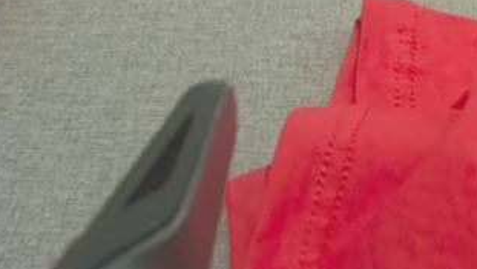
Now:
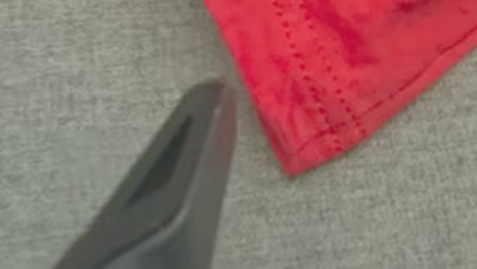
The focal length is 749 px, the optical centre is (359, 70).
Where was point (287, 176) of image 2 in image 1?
out of view
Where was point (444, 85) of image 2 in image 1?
out of view
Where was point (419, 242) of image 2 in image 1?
out of view
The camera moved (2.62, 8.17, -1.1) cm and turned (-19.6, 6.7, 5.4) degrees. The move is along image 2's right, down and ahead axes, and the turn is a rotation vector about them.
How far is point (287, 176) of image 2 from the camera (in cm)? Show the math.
Match in image 1: out of view, so can't triangulate
Depth ~ 14.6 cm
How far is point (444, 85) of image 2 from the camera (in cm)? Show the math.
Match in image 1: out of view, so can't triangulate
Depth ~ 15.8 cm
